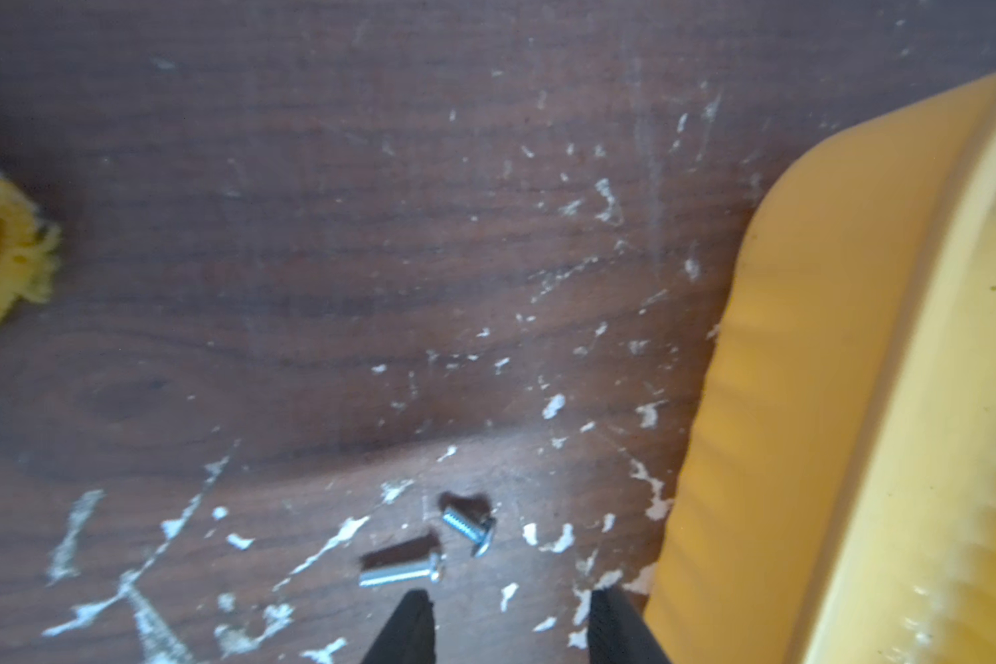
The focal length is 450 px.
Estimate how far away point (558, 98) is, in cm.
11.5
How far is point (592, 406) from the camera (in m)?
0.14
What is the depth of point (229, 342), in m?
0.11
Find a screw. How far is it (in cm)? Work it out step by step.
Position in the image: (428, 568)
Edges: (363, 571), (442, 565)
Size in the image = √((442 - 363)² + (571 - 565)²) = 79 px
True size ≈ 2.3 cm
Depth = focal length × true size / size in the image = 450 × 2.3 / 79 = 13.1 cm
